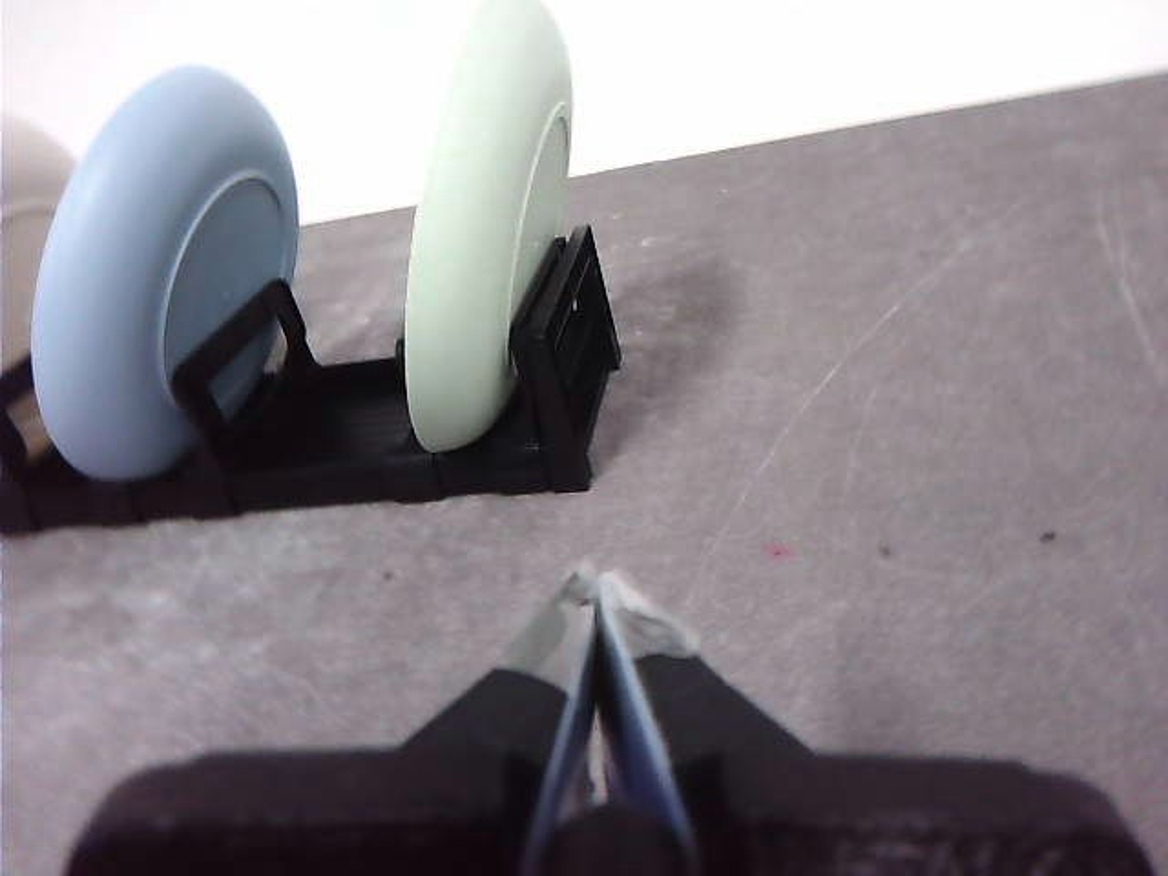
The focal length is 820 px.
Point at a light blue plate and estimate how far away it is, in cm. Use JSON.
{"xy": [163, 276], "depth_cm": 33.6}
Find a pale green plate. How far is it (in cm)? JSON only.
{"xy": [484, 218], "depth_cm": 28.5}
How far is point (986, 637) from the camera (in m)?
0.255
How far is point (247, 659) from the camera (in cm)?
31.7
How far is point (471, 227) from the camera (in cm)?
28.2
